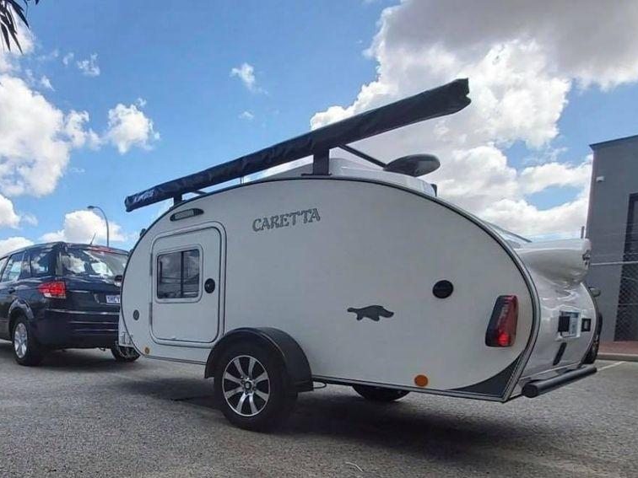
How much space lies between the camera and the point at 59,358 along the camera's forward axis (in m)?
7.64

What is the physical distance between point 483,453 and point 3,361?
22.9ft

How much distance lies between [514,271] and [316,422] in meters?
2.27

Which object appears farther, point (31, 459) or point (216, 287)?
point (216, 287)

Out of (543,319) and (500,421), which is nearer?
(543,319)

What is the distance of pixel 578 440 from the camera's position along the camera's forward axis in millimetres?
4048

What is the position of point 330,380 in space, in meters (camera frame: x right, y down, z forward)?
(0.09, 1.13, 3.77)

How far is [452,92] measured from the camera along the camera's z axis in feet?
10.7

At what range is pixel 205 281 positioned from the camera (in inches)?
185

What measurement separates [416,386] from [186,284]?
2.66 metres

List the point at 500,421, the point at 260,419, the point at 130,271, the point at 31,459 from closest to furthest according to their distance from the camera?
the point at 31,459 → the point at 260,419 → the point at 500,421 → the point at 130,271

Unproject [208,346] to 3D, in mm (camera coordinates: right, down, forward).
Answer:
(-1063, 1038, 4529)

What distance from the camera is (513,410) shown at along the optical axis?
4.97 m

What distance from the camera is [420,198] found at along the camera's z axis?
3455mm

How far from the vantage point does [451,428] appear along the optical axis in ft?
13.9

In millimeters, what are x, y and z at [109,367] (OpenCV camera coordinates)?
(-3159, 1927, 7046)

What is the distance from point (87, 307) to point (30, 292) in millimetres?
895

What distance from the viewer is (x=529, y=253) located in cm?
350

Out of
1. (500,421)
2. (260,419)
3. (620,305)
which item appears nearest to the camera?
(260,419)

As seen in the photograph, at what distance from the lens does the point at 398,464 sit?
327cm

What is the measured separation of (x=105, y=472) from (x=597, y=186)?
14.0 m

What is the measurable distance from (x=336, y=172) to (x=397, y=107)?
0.84 m

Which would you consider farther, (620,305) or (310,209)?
(620,305)
